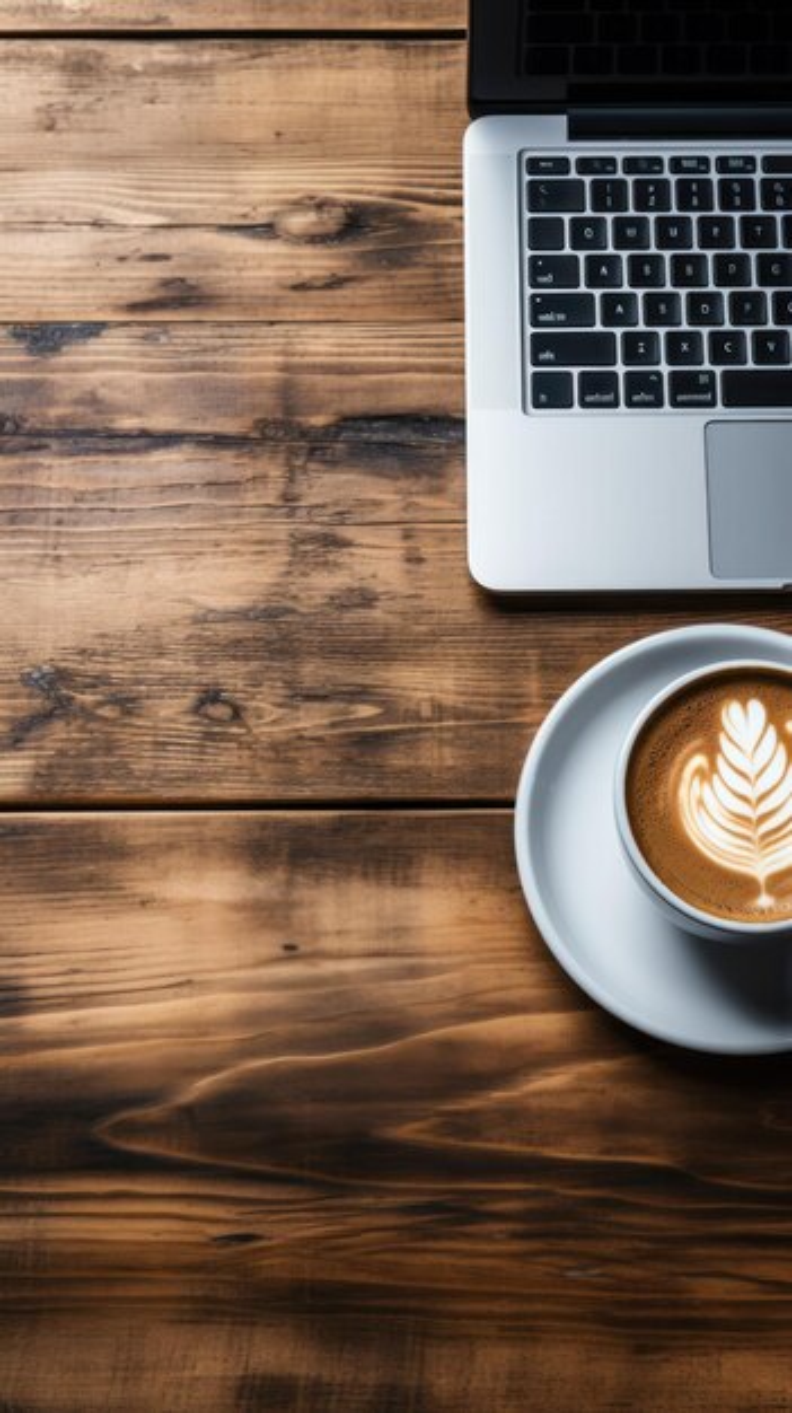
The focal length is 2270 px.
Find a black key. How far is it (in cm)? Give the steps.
Pixel: (572, 350)
Edge pixels: (531, 350), (614, 350)
Size in the image = 614 − 531 = 83 px
Actual size ≈ 3.8 cm
Depth = focal length × actual size ÷ size in the image = 2270 × 3.8 ÷ 83 = 103.9 cm
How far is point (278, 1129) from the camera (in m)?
0.984
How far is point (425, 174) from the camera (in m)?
1.082
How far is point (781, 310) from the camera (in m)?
1.040
